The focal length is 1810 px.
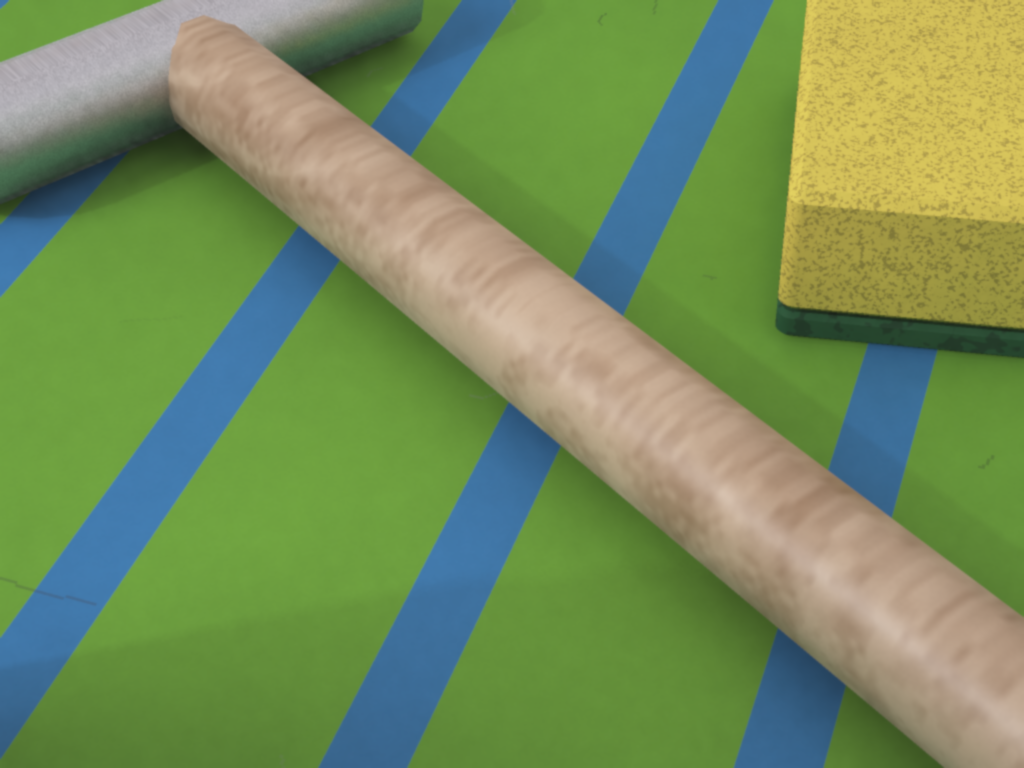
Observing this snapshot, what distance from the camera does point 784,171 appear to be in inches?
15.27

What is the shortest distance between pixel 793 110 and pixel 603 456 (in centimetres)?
13.5

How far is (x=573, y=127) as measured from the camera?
15.81 inches

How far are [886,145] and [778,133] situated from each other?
6.5cm

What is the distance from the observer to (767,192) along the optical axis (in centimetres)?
38.2

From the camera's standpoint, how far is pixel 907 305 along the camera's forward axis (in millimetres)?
337

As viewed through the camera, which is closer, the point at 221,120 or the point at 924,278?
the point at 924,278

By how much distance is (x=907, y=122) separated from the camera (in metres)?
0.34

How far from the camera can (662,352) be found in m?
0.31

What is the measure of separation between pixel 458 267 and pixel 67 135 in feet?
0.33

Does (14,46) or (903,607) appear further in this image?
(14,46)

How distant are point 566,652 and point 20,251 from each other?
0.15 meters

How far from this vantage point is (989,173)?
0.33 meters

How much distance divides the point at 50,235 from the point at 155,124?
3.4 cm

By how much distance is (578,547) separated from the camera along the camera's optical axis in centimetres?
30.8

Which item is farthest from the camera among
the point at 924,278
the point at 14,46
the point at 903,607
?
the point at 14,46

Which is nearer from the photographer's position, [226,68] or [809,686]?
[809,686]

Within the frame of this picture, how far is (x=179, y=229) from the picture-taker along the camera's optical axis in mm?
376

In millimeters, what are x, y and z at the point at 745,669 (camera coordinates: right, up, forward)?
(37, -45, 288)

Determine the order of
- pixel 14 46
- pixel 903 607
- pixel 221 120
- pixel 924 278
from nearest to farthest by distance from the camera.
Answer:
pixel 903 607 → pixel 924 278 → pixel 221 120 → pixel 14 46

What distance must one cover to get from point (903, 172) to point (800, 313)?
0.109 ft

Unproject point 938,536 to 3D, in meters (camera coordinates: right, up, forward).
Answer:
(0.073, -0.026, 0.308)

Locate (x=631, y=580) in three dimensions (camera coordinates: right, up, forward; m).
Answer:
(0.020, -0.033, 0.302)
